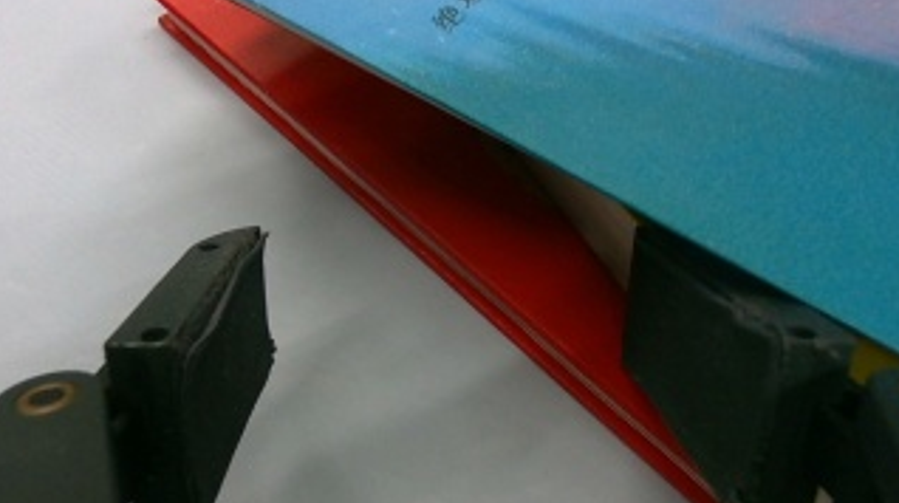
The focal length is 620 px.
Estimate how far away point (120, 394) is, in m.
0.066
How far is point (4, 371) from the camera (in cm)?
11.6
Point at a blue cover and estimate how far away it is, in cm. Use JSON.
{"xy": [719, 69], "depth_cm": 9.4}
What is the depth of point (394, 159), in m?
0.130
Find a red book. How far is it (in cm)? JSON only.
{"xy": [411, 154], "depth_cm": 13.0}
